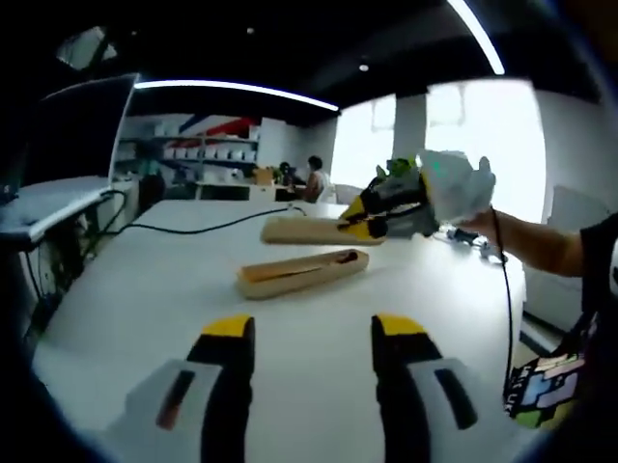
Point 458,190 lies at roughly 14.0 centimeters from the camera.
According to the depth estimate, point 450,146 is 201.6 centimeters from the camera.
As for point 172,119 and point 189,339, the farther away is point 172,119.
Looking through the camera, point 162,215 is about 53.7 centimeters away.
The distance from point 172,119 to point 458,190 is 535.0 centimeters.
